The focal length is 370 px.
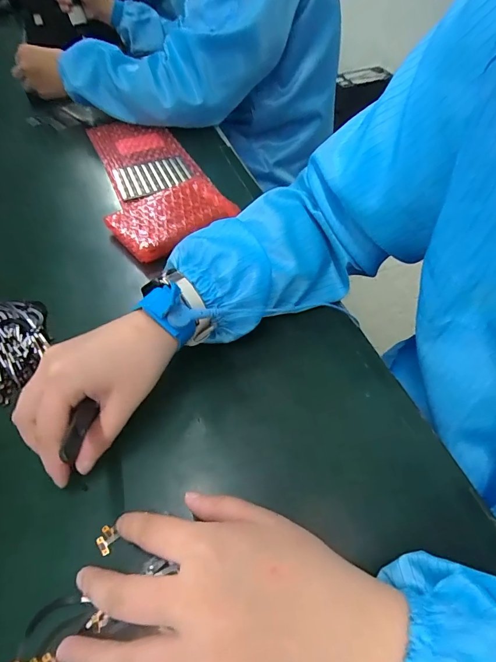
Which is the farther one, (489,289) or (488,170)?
(489,289)

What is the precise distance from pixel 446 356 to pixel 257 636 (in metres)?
0.202

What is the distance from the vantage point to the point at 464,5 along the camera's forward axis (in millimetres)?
194

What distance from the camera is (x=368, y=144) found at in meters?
0.249

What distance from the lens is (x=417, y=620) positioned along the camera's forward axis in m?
0.152

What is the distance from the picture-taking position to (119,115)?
23.75 inches

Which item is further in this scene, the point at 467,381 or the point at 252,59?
the point at 252,59

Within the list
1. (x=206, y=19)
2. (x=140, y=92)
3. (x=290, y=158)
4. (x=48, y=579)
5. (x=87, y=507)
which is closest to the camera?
(x=48, y=579)

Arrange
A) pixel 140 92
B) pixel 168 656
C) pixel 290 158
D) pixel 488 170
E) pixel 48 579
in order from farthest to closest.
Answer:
pixel 290 158
pixel 140 92
pixel 48 579
pixel 488 170
pixel 168 656

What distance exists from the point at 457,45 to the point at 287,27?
1.531ft

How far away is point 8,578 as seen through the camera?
0.218 metres

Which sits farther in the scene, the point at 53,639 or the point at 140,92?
the point at 140,92

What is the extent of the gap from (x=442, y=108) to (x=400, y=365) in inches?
10.00

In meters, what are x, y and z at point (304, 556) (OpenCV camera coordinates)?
(0.027, 0.108, 0.177)

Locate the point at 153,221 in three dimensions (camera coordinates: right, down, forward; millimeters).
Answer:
(-103, -120, 406)

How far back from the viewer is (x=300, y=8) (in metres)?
0.546

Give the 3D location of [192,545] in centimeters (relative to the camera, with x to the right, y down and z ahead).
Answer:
(-2.7, 10.5, 18.1)

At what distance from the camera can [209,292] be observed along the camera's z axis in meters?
0.278

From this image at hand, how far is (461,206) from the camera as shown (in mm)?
205

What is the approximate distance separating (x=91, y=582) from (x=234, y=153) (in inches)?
20.31

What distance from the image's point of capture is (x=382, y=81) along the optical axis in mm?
1520

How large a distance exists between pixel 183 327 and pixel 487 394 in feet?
0.706

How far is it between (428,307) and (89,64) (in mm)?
622
